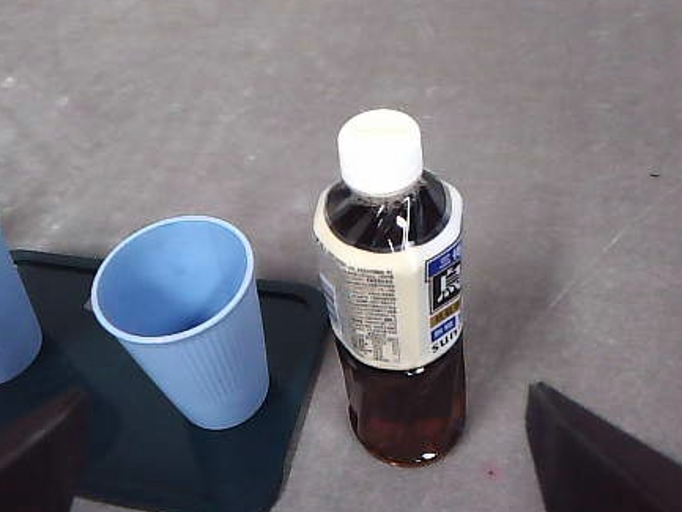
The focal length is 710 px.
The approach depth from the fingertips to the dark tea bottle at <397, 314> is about 15 centimeters.
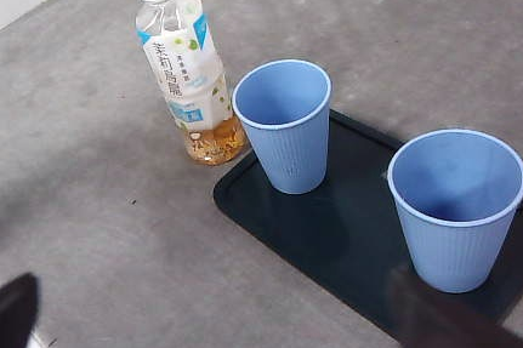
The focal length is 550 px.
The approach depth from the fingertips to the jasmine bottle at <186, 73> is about 37 centimeters.
